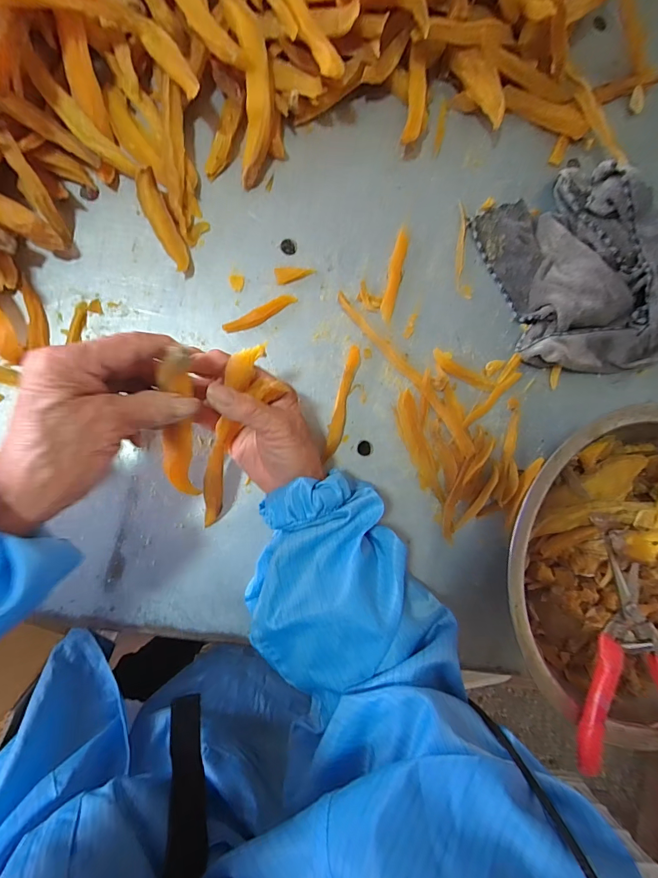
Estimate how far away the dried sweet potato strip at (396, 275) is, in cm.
37.5
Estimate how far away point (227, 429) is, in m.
0.303
